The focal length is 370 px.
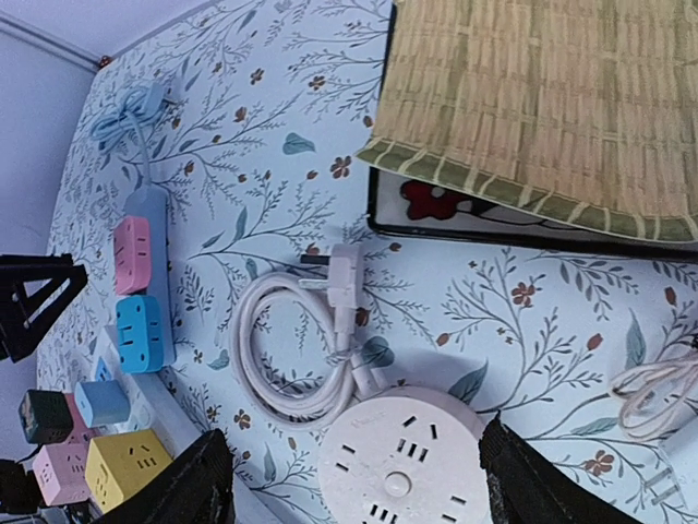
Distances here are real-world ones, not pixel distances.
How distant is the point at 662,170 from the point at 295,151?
23.9 cm

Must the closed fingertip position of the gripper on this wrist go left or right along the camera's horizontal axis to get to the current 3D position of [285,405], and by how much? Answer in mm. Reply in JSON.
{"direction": "left", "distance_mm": 45}

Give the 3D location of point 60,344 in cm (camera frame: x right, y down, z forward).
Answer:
(-45.8, 13.4, 45.3)

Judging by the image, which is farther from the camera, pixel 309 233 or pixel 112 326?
pixel 112 326

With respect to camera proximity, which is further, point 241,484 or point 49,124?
point 49,124

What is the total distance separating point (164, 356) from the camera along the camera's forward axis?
29.0 cm

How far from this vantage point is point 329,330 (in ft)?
0.751

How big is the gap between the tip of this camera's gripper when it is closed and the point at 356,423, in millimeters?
100

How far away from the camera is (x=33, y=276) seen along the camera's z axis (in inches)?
7.82

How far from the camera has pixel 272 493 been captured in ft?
0.785

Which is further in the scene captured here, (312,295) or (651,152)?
(312,295)

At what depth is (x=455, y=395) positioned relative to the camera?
0.193 m

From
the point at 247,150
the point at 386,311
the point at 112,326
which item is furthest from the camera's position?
the point at 112,326

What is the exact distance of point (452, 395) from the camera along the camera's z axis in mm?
189

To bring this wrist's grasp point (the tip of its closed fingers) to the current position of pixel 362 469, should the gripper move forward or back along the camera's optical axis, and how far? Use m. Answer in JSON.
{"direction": "forward", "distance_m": 0.088}

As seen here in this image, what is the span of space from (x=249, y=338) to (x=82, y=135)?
1.803 feet

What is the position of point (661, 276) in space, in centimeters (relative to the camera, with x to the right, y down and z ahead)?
(16.3, 0.9, 14.8)

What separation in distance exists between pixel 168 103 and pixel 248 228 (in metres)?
0.215

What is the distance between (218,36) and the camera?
349 mm

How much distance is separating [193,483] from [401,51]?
22.7 cm

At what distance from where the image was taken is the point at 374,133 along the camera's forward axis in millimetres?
196

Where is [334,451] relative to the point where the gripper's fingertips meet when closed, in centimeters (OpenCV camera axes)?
(-1.1, 5.5, 9.7)

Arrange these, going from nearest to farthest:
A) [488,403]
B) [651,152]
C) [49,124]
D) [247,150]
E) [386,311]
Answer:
[651,152] → [488,403] → [386,311] → [247,150] → [49,124]

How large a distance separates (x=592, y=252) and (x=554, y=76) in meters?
0.100

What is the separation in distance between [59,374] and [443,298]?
596 mm

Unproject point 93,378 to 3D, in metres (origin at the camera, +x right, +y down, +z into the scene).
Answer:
(-0.283, 0.130, 0.328)

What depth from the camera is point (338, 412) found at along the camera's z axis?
0.217m
